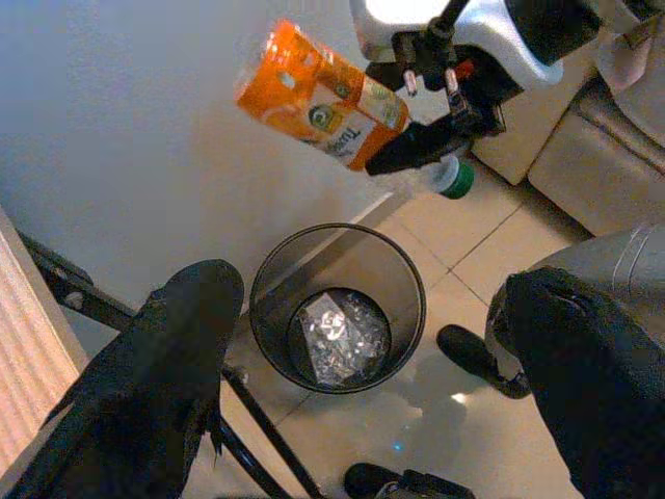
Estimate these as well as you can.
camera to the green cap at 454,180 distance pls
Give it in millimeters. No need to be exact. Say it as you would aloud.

two hundred ninety-one millimetres

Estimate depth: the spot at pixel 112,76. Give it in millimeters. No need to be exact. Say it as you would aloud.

three hundred twelve millimetres

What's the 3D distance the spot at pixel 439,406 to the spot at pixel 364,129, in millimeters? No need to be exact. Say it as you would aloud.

six hundred seventy-eight millimetres

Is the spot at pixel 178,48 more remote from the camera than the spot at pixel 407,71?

yes

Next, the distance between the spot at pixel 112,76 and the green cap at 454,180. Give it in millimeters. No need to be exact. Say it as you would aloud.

two hundred sixty-one millimetres

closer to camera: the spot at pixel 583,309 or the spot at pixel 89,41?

the spot at pixel 583,309

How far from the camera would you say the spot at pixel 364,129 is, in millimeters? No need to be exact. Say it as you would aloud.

two hundred forty-five millimetres

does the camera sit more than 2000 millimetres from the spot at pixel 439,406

no

